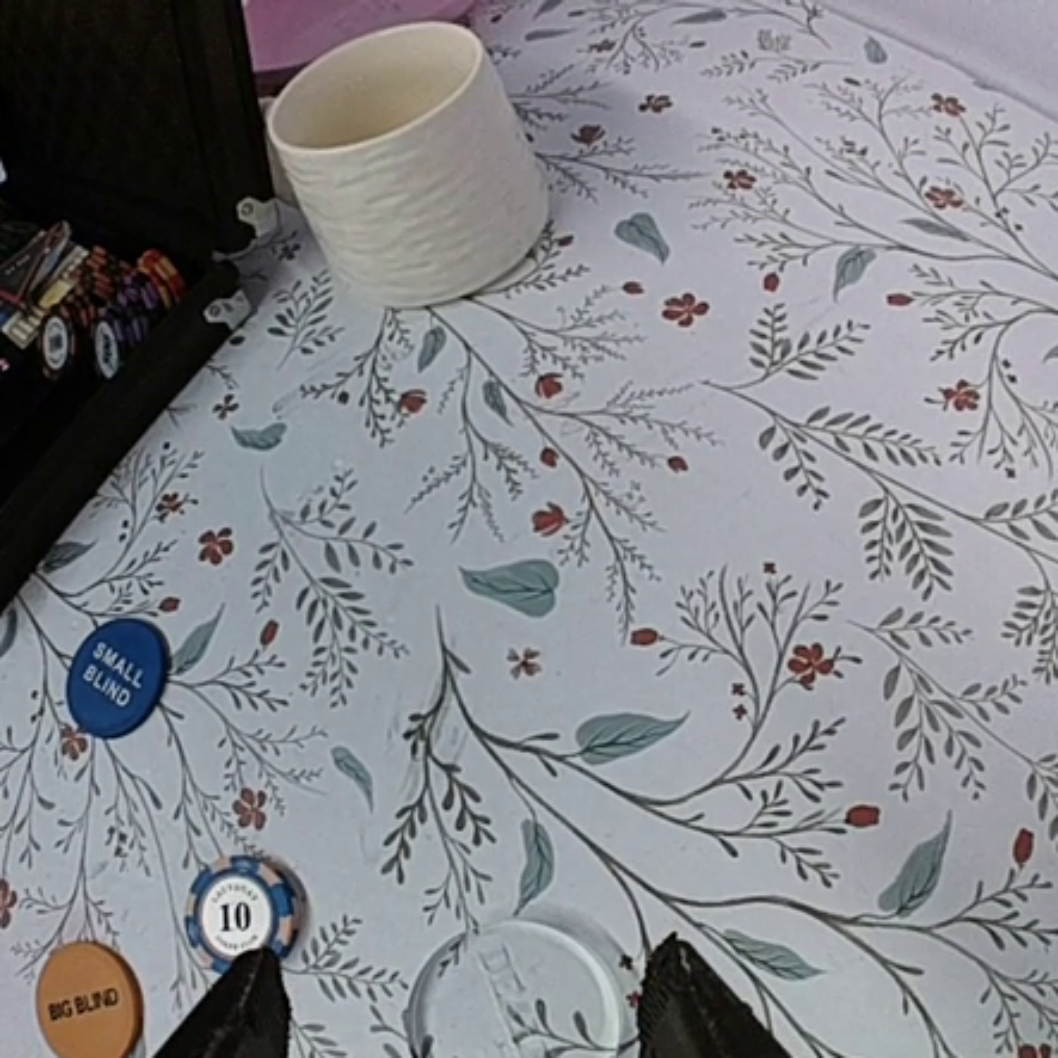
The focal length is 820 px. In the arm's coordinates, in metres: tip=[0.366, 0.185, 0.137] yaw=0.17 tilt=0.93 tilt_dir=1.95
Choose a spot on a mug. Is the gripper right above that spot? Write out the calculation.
Mug: pixel (397, 142)
Where the gripper would land: (594, 958)
Error right in the image ≈ -0.031 m
Error up in the image ≈ 0.250 m
Image right, in the arm's axes = (cos(yaw), sin(yaw)) = (cos(0.17), sin(0.17)) = (0.986, 0.169)
Image up, in the arm's axes = (-sin(yaw), cos(yaw)) = (-0.169, 0.986)
Move = error right × image right + error up × image up = -0.031 × (0.986, 0.169) + 0.250 × (-0.169, 0.986) = (-0.073, 0.241) m
Target = tip + move = (0.366, 0.185) + (-0.073, 0.241) = (0.293, 0.426) m
Length of the move = √((-0.073)² + 0.241²) = 0.252 m
Lined up (within 0.02 m)? 0.252 ≥ 0.02, so no
